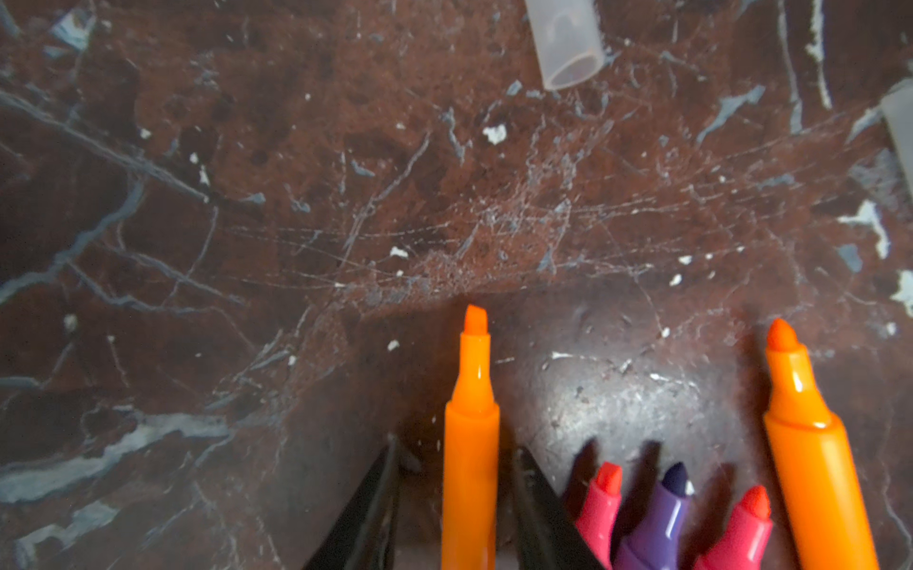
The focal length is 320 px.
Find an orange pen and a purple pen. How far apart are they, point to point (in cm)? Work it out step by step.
Orange pen: at (473, 412), depth ≈ 8.5 cm
Purple pen: at (648, 549), depth ≈ 8.9 cm
Gap in the image plane ≈ 6.1 cm
Depth gap = 8.9 - 8.5 = 0.4 cm
Straight-line distance = sqrt(gap in the image plane^2 + depth gap^2) = sqrt(6.1^2 + 0.4^2) = 6.1 cm
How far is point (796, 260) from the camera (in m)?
0.092
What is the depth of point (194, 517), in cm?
10.0
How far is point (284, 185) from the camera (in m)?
0.093
